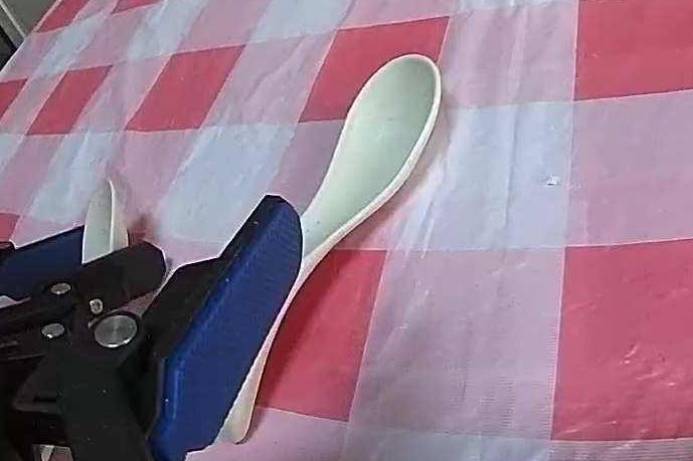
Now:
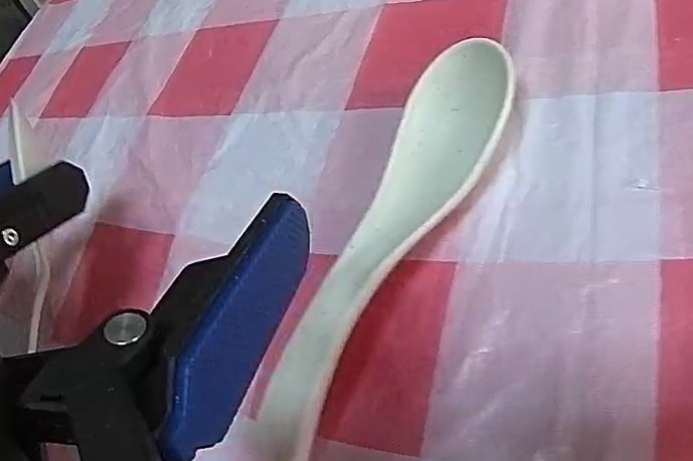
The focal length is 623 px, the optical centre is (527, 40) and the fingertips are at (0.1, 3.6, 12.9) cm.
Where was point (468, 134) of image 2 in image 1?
[402, 140]
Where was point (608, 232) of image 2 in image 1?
[519, 223]
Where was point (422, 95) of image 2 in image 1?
[361, 107]
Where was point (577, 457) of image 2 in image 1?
[484, 422]
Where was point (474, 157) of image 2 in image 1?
[402, 160]
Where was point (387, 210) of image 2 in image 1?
[325, 207]
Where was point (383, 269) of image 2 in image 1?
[315, 258]
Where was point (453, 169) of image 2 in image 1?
[385, 171]
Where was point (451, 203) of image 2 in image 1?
[378, 200]
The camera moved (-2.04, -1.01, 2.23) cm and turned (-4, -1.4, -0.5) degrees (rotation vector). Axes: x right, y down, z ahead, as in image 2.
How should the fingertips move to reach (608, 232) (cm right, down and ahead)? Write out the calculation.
Match in image 1: (519, 223)
Lens distortion: small
Without the rotation = (519, 223) rotated by (4, 1.4, 0.5) degrees = (533, 177)
Parallax in x = 533 - 608 = -75 px
Pixels from centre = 533 - 527 = 6 px
Depth = (focal length * move right - pixels from centre * move ahead) / parallax = (623 * (-2.04) - 6 * 2.23) / (-75) = (-1270.92 - 13.38) / (-75) = -1284.3 / (-75) = 17.1 cm
Right of the camera ~ 2.3 cm
Down from the camera ~ 5.5 cm
From the fingertips = (right, down, depth) - fingertips = (2.3, 5.5, 17.1) - (0.1, 3.6, 12.9) = (2.2, 1.9, 4.2) cm
Would the fingertips close on that exact spot? no
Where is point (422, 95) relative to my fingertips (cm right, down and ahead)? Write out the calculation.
Match in image 1: (361, 107)
Lens distortion: too large to triangulate
Depth ~ 19.7 cm
Right of the camera = (x - centre x) * depth / focal length = (422 - 527) * 19.7 / 623 = -3.3 cm
Down from the camera = (y - centre y) * depth / focal length = (95 - 40) * 19.7 / 623 = 1.7 cm
From the fingertips = (right, down, depth) - fingertips = (-3.3, 1.7, 19.7) - (0.1, 3.6, 12.9) = (-3.4, -1.9, 6.8) cm
Would the fingertips close on that exact spot? no
